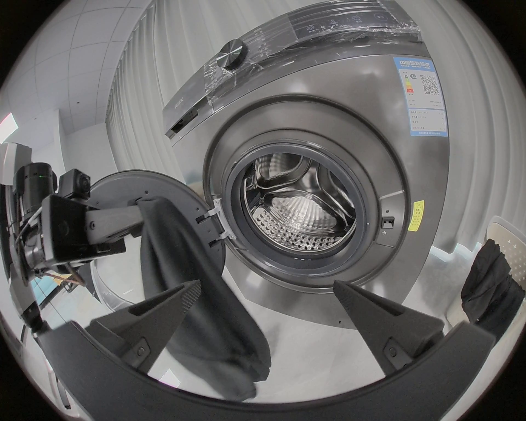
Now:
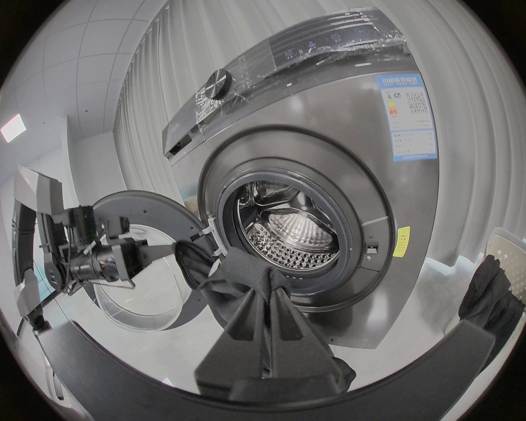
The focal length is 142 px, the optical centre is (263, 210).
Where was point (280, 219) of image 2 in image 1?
[283, 203]
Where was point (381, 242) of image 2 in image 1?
[396, 216]
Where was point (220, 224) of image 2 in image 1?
[228, 204]
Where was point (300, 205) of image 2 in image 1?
[305, 188]
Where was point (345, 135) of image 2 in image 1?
[366, 107]
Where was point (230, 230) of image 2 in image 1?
[236, 212]
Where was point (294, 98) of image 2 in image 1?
[316, 69]
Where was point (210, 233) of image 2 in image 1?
[216, 215]
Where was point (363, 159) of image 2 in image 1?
[382, 131]
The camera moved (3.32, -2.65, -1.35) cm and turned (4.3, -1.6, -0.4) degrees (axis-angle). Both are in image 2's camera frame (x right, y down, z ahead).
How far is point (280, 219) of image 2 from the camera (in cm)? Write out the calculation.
Match in image 1: (283, 203)
Lens distortion: small
With the camera's turn undone = (283, 203) rotated by (-4.3, 1.6, 0.4) degrees = (287, 214)
Disparity in x = 287 - 280 = 7 px, too small to triangulate
Estimated depth ≈ 64.0 cm
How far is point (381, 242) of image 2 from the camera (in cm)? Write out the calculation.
Match in image 1: (396, 216)
Lens distortion: too large to triangulate
Estimated depth ≈ 18.1 cm
